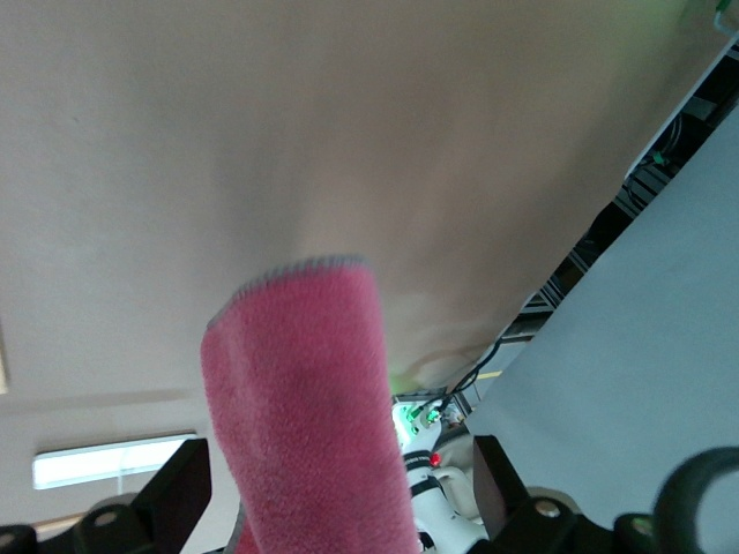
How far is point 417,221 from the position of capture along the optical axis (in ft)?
1.98

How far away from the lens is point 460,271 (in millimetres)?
721

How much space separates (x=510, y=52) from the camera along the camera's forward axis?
476mm

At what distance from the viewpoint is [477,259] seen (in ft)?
2.34

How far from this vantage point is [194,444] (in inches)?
5.56

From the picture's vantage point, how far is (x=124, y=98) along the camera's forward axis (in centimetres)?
37.5

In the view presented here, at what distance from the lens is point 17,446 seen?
0.63 meters

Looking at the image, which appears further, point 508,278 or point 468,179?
point 508,278

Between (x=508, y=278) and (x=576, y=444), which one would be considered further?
(x=576, y=444)

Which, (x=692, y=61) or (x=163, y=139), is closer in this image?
(x=163, y=139)

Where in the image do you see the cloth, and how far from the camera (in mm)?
(307, 404), 223 mm

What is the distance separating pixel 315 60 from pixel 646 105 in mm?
468

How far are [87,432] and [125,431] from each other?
0.05m

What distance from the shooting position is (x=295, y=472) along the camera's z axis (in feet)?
0.71

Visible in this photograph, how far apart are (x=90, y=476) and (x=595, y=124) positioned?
96.0 cm

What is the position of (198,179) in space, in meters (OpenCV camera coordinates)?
(-0.178, -0.101, 0.454)

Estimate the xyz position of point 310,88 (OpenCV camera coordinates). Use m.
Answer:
(-0.060, -0.183, 0.427)

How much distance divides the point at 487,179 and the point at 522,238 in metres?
0.17
